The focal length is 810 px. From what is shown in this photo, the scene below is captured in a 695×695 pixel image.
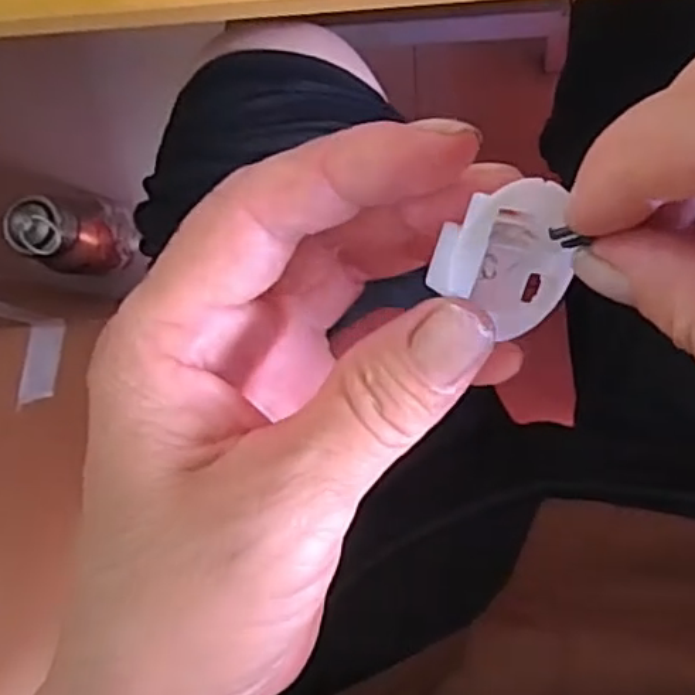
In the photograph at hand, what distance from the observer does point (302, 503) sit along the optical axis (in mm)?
143

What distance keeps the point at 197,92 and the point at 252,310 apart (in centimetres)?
23.4

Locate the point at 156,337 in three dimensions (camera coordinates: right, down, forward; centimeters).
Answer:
(-3.5, -0.3, 15.6)

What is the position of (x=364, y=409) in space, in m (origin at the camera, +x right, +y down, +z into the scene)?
(0.004, 0.011, 0.148)

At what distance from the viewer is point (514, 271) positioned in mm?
159

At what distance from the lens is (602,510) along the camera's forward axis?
271mm

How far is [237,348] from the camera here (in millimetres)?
168

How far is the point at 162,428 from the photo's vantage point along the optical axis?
6.07 inches

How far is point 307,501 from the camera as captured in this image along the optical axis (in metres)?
0.143

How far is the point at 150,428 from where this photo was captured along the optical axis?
15.4 centimetres

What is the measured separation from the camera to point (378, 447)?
5.88 inches

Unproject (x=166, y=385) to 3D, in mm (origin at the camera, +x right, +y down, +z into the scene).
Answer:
(-33, 6, 156)

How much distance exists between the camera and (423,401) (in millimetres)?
150
